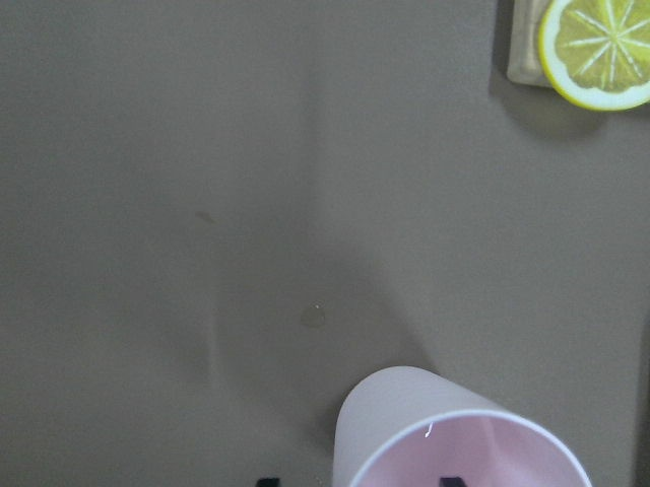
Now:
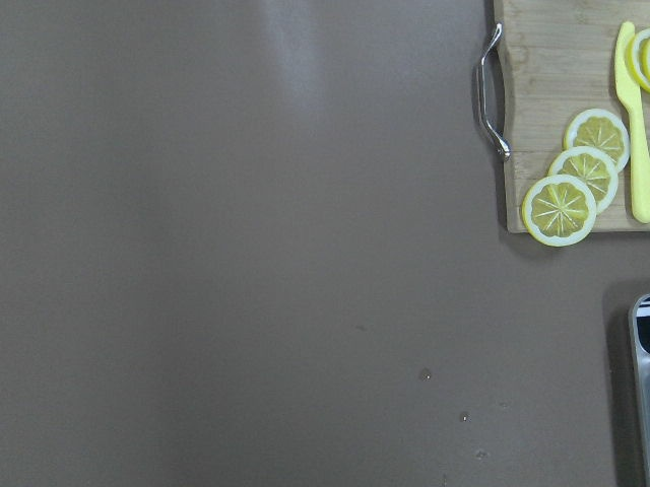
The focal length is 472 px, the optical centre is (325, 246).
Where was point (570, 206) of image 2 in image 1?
[633, 34]
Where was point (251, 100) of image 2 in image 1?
out of view
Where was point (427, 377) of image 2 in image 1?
[316, 323]
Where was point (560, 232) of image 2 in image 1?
[606, 83]
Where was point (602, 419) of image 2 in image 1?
[623, 437]
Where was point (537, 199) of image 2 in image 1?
[573, 11]
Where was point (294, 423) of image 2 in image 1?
[56, 371]
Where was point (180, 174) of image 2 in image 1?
out of view
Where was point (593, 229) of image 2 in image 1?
out of view
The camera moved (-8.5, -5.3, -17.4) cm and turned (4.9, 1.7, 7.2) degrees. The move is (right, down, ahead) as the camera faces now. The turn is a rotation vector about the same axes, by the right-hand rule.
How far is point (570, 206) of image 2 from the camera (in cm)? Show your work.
Same point in image 1: (633, 34)
Lens distortion: small
Without the rotation = (633, 34) rotated by (-4.9, -1.7, -7.2) degrees = (578, 50)
Parallax in y = 50 - 206 = -156 px
Pixels from centre = 50 - 246 = -196 px
Depth = (focal length · move down - pixels from centre · move ahead) / parallax = (472 · (-5.3) - (-196) · (-17.4)) / (-156) = (-2501.6 - 3410.4) / (-156) = -5912 / (-156) = 37.9 cm
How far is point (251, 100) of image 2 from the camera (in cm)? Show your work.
Same point in image 1: out of view, so can't triangulate
Depth by eye ≈ 37.7 cm
